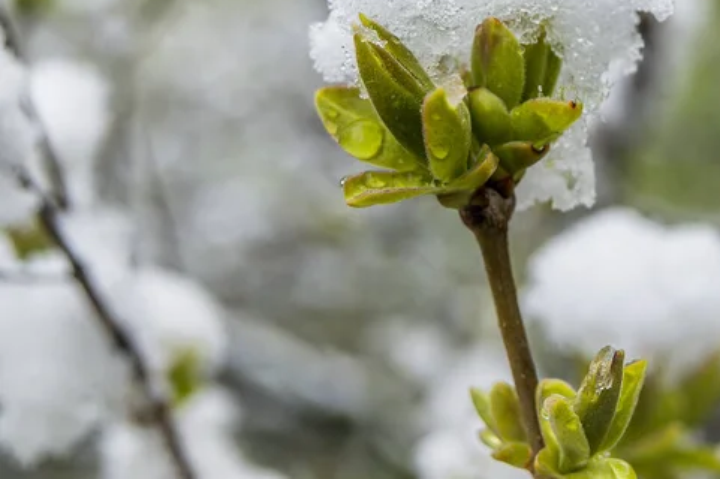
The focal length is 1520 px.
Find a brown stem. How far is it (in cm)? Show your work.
Pixel: (505, 297)
Edge pixels: (484, 189), (535, 455)
Size in the image = sqrt((535 - 484)**2 + (455 - 189)**2) = 271 px
Real size ~ 3.2 cm
Depth = focal length * real size / size in the image = 1520 * 3.2 / 271 = 17.9 cm
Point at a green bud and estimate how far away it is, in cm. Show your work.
Pixel: (392, 93)
Edge pixels: (358, 33), (425, 160)
Size in the image = sqrt((425 - 358)**2 + (160 - 33)**2) = 144 px
Real size ~ 1.7 cm
Depth = focal length * real size / size in the image = 1520 * 1.7 / 144 = 17.9 cm
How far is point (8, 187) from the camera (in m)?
0.237
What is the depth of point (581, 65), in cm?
19.4
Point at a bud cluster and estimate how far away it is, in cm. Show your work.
Pixel: (445, 117)
Edge pixels: (328, 132), (577, 102)
Size in the image = sqrt((577 - 328)**2 + (132 - 102)**2) = 251 px
Real size ~ 3.0 cm
Depth = focal length * real size / size in the image = 1520 * 3.0 / 251 = 18.2 cm
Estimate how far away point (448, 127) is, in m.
0.175
